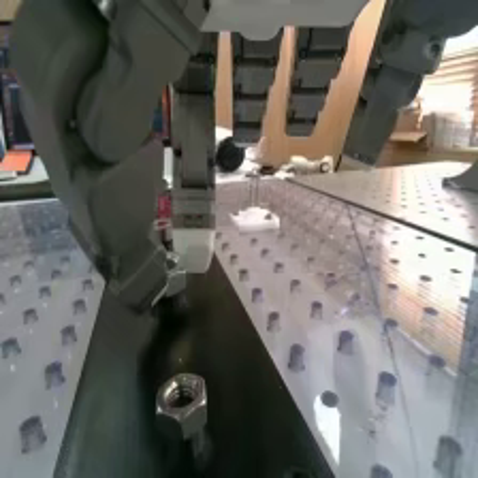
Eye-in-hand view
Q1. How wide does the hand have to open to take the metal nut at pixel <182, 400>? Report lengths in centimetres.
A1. 1.2 cm

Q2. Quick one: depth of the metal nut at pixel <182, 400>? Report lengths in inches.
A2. 3.1 in

